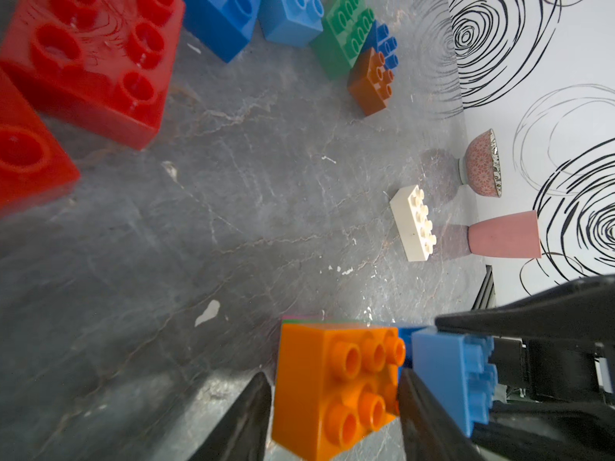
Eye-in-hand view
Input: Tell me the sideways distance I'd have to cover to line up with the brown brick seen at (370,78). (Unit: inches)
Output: 1.2 inches to the right
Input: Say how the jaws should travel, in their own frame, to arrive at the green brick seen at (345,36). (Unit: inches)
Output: 0.4 inches to the right, 4.8 inches up, 5.9 inches forward
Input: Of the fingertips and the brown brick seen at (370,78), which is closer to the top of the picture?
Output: the brown brick seen at (370,78)
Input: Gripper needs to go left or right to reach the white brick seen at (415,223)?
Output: right
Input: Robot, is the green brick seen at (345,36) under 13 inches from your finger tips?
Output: yes
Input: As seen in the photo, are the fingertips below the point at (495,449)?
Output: no
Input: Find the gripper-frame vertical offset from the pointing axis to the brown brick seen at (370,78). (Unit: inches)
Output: 3.9 inches up
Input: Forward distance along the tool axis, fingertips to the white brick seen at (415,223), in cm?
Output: ~15.5 centimetres
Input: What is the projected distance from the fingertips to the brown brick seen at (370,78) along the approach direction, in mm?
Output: ~164 millimetres
